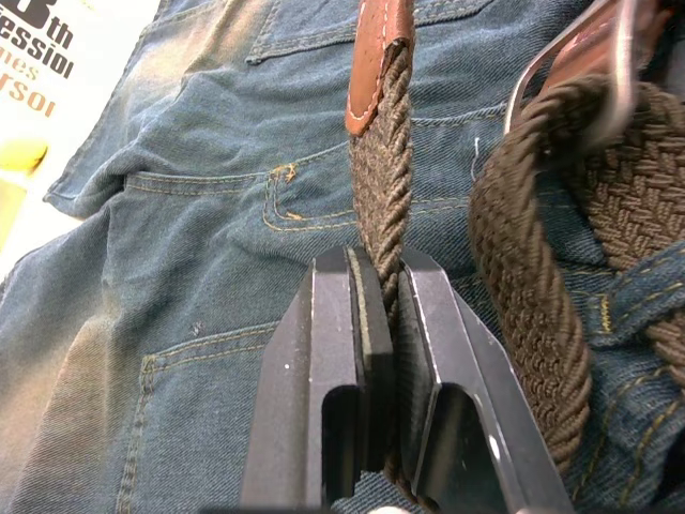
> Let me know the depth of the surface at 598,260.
~10.5 centimeters
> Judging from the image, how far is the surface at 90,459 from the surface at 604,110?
~26.4 centimeters
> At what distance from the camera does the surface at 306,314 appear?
~6.7 centimeters
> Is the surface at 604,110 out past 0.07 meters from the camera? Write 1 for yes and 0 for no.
1
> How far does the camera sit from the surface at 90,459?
~21.5 centimeters
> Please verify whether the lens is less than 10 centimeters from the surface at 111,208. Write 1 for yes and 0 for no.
0
